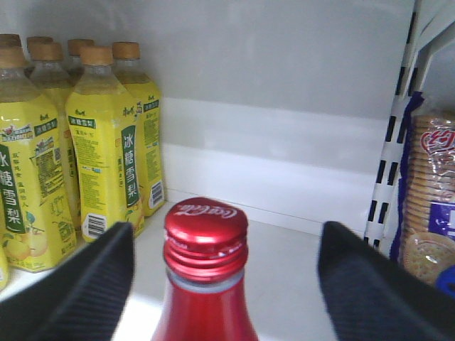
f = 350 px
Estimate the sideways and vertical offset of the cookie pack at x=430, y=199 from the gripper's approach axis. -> Aligning the claw with the cookie pack at x=430, y=199 in gripper coordinates takes 17.6 cm right and 6.9 cm down.
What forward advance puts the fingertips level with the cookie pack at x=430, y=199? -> Around 16.9 cm forward.
